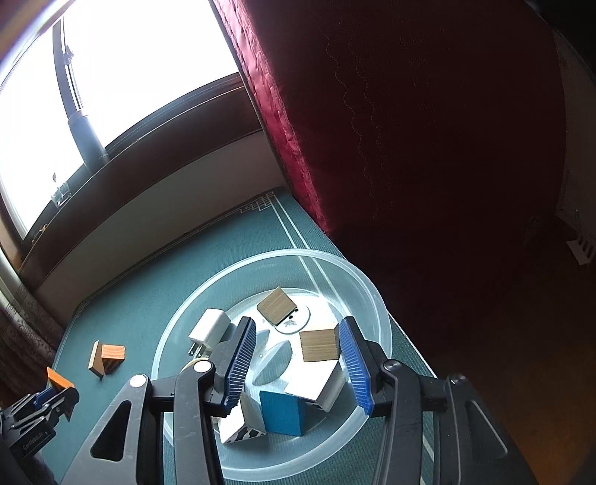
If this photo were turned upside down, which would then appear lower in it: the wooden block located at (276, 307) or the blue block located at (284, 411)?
The wooden block

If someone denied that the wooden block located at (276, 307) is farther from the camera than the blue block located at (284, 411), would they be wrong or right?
Wrong

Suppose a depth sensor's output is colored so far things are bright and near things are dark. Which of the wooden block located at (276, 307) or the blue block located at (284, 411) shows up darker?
The blue block

